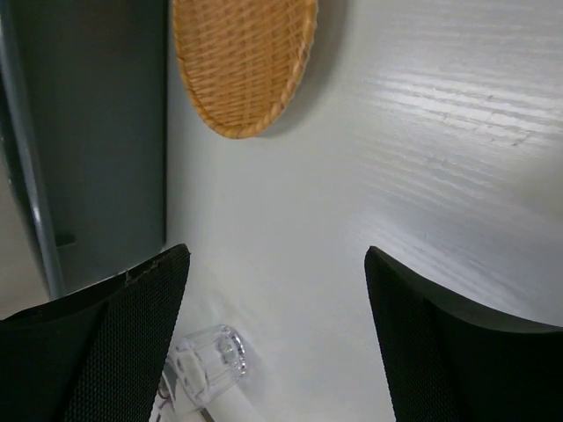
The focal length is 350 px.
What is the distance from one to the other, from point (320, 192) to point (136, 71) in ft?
0.802

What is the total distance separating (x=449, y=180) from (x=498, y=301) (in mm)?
65

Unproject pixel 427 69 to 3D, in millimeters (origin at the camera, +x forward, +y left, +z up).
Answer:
(172, -69, 70)

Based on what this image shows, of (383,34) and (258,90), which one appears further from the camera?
(258,90)

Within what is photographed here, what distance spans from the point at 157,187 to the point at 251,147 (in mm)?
197

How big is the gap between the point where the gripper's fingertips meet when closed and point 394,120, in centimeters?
10.2

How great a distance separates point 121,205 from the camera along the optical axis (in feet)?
1.325

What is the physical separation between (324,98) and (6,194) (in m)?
0.691

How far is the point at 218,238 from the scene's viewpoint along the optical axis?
1.226 ft

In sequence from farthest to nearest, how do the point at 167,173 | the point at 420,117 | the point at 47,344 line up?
the point at 167,173, the point at 420,117, the point at 47,344

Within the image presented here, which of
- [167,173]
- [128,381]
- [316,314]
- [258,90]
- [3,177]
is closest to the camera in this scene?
[128,381]

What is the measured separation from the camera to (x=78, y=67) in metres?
0.307

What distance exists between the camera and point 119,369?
0.090 meters

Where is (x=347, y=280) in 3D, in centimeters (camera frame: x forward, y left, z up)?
(24.3, -4.1, -5.1)

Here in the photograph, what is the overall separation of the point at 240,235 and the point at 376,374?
0.172m

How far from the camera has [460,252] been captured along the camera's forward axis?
178 mm

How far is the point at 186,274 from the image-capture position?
14.8 centimetres

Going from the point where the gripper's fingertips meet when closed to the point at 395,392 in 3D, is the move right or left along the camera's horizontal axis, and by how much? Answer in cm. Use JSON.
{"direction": "right", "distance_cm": 3.8}

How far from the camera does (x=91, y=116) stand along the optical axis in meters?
0.334

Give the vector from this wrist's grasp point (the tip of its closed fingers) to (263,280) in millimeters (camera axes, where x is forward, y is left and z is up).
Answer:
(175, 18, -49)

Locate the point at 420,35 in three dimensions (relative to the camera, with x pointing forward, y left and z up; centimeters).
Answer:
(17.0, -6.6, 8.6)

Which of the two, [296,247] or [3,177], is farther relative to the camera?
[3,177]

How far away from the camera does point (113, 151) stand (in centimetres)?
36.8

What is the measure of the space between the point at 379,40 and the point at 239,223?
20.7cm

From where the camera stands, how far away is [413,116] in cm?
18.2

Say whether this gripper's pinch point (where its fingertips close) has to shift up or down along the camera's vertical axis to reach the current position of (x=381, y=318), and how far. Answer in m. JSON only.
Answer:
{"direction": "down", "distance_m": 0.019}

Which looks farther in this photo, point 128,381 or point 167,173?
point 167,173
